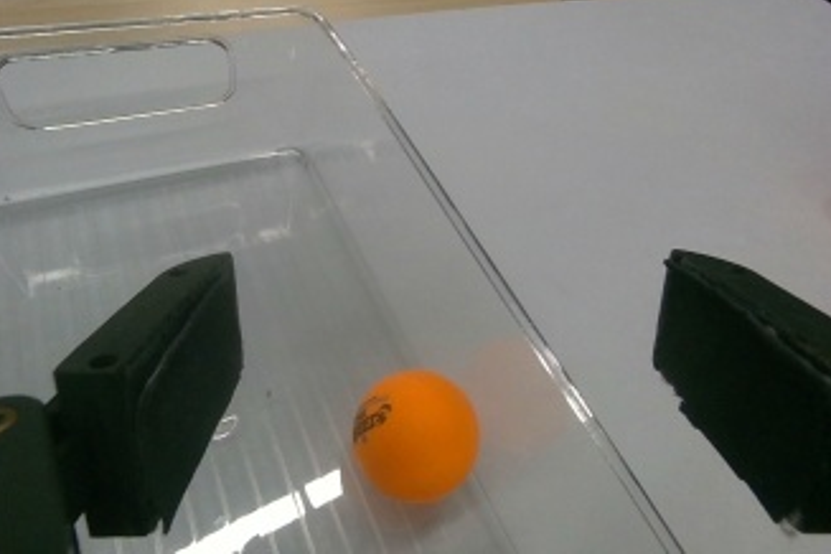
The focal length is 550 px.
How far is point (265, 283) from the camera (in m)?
0.234
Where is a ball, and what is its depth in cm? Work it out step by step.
Position in the image: (415, 435)
Edges: (416, 369), (416, 501)
Span in the image = 501 - 369 = 132 px
Actual span ≈ 4.0 cm
Depth = focal length · actual span / span in the image = 550 · 4.0 / 132 = 16.7 cm
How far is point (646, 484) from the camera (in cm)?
20.8
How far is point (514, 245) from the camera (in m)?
0.271
